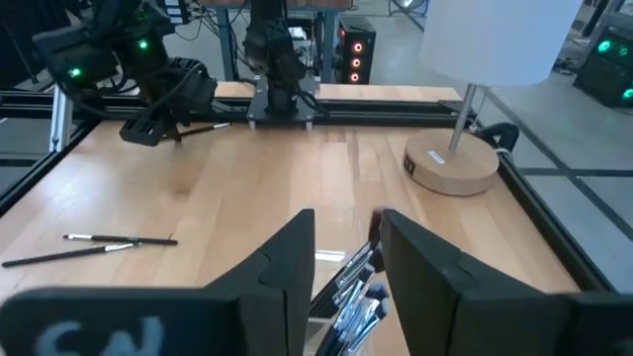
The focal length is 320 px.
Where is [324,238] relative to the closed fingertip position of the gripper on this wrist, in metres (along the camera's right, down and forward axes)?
(0.000, 0.065, 0.323)

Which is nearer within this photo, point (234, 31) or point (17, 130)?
point (17, 130)

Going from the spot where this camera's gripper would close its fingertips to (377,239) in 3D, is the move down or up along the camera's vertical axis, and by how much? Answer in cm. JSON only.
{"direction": "down", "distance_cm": 3.7}

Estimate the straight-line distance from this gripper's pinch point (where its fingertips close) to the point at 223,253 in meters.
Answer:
0.334

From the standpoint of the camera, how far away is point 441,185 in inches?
19.61

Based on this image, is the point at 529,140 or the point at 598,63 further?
the point at 598,63

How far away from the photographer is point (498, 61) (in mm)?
364

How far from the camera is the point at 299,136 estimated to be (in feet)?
2.064

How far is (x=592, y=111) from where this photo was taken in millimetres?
2888

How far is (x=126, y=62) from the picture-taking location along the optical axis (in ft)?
1.371

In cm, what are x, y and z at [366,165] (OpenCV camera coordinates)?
(8.6, -2.0, 56.3)

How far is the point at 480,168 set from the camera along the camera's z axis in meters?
0.505

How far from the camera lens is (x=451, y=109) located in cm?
67.7

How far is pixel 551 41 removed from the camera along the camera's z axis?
35.8 centimetres

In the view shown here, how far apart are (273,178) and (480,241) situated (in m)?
0.320

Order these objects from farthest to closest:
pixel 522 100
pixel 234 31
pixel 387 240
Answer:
pixel 522 100 > pixel 234 31 > pixel 387 240

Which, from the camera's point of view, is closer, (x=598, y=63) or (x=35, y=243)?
(x=35, y=243)

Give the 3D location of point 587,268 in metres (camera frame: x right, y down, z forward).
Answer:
(0.332, 0.112, 0.391)

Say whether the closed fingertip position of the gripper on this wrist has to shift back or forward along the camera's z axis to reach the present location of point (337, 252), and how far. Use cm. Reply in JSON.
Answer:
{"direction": "forward", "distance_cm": 30.5}

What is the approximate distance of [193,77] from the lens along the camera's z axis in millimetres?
489

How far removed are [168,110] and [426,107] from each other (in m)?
0.511

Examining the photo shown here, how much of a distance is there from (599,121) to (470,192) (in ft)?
10.500

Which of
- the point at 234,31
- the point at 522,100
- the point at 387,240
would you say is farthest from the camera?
the point at 522,100

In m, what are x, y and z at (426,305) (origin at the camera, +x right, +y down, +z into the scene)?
(0.025, 0.029, 0.073)

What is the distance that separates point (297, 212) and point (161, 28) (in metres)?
0.310

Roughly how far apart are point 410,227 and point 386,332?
0.954 feet

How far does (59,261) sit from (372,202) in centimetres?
41.8
